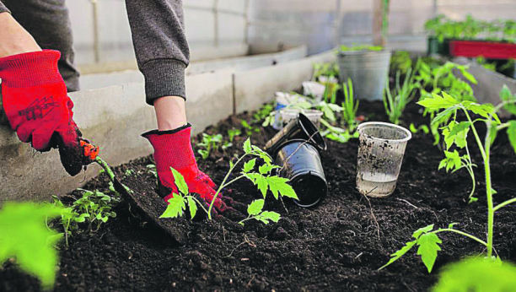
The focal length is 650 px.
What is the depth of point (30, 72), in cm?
90.7
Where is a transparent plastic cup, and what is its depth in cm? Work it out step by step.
Position in the image: (380, 157)
Endpoints: (373, 197), (386, 122)
Apparent size = √((386 - 373)² + (197 - 122)²) = 76 px
Physical size ≈ 12.9 cm
Distance from the camera = focal length · physical size / apparent size = 650 · 12.9 / 76 = 110.3 cm
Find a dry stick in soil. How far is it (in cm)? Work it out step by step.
Position in the image: (372, 213)
Endpoints: (369, 191), (378, 240)
Apparent size = √((378 - 369)² + (240 - 191)²) = 50 px
Physical size ≈ 7.6 cm
Distance from the camera = focal length · physical size / apparent size = 650 · 7.6 / 50 = 98.8 cm
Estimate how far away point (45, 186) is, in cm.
101.3
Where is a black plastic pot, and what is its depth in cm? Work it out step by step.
Position in the image: (303, 171)
Endpoints: (289, 141), (317, 203)
Apparent size = √((317 - 289)² + (203 - 141)²) = 68 px
Physical size ≈ 11.3 cm
Distance from the camera = focal length · physical size / apparent size = 650 · 11.3 / 68 = 108.0 cm
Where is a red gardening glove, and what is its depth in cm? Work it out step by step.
Position in the image: (182, 163)
Endpoints: (154, 130), (221, 211)
Apparent size = √((221 - 154)² + (211 - 130)²) = 105 px
Physical size ≈ 16.1 cm
Distance from the camera = focal length · physical size / apparent size = 650 · 16.1 / 105 = 99.7 cm
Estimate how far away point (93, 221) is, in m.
0.918
